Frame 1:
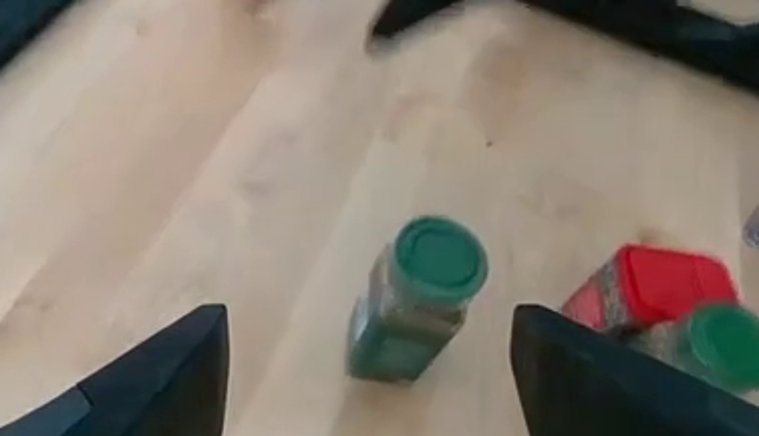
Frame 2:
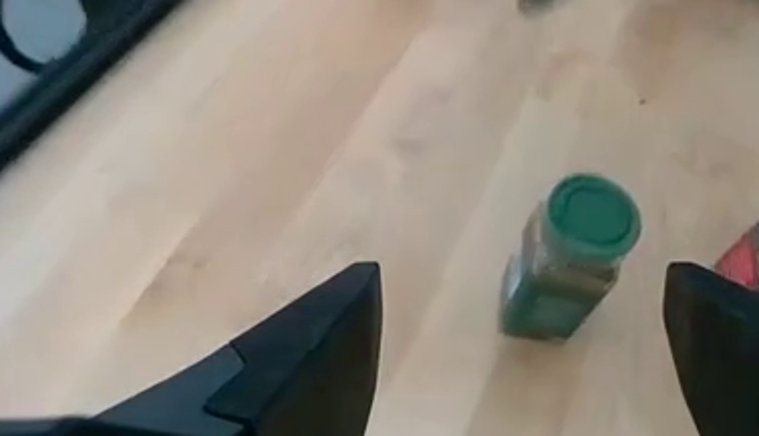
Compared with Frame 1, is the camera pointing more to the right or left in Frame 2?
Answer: left
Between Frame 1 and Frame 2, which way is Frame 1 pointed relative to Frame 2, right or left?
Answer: right
